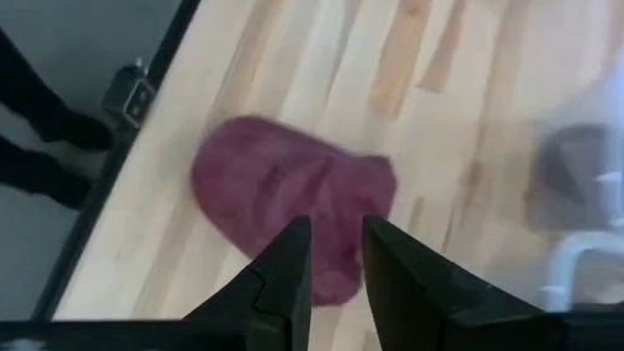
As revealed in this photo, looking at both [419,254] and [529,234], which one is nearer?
[419,254]

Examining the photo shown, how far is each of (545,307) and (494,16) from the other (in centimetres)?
38.1

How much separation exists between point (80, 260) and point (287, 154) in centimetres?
24.3

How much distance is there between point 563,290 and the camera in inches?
11.93

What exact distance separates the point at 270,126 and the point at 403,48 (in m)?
0.203

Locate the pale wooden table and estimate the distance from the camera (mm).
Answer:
(321,35), 496 mm

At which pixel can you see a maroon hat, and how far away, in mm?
(286, 200), 399 mm

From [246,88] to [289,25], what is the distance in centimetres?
9.9

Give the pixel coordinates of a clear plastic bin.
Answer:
[604, 158]

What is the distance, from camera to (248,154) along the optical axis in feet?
1.338

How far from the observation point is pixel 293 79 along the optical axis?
480 millimetres

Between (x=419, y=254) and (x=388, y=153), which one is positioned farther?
(x=388, y=153)

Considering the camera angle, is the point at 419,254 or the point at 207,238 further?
the point at 207,238

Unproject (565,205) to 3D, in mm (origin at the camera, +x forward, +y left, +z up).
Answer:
(463, -292, -34)

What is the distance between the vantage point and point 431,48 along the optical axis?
50.5cm

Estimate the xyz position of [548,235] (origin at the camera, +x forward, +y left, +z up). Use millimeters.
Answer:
(464, -272, -70)

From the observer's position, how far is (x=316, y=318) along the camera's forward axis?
0.425 metres

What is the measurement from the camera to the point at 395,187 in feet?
1.352

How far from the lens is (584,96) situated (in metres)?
0.506

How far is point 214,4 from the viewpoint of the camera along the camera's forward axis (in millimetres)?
490
